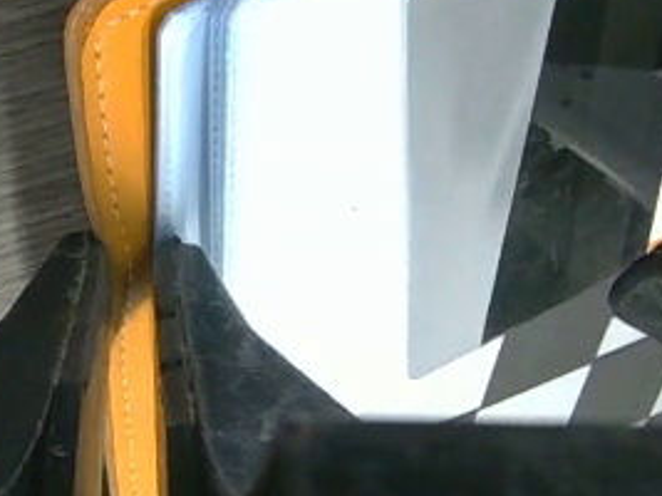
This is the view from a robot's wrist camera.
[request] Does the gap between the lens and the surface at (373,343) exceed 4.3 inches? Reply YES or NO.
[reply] YES
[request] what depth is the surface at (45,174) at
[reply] 0.162 meters
